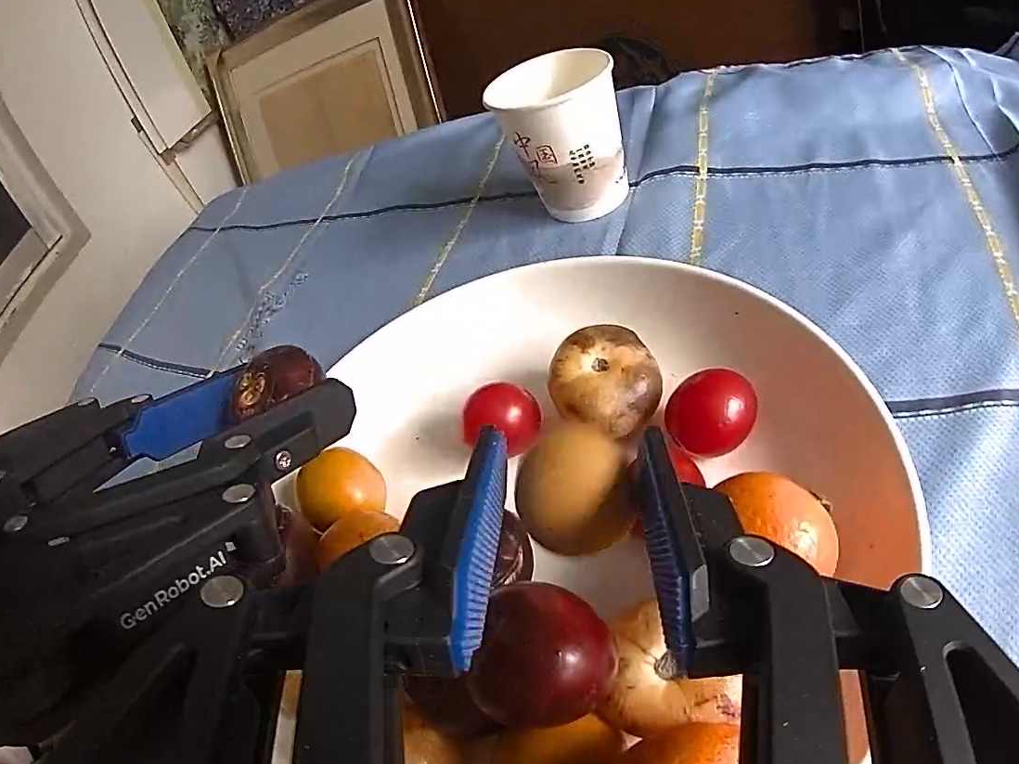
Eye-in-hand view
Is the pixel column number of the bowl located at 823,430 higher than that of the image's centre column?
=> yes
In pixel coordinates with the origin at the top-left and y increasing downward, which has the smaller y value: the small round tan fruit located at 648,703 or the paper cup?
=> the paper cup
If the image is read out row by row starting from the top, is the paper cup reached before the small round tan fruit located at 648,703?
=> yes
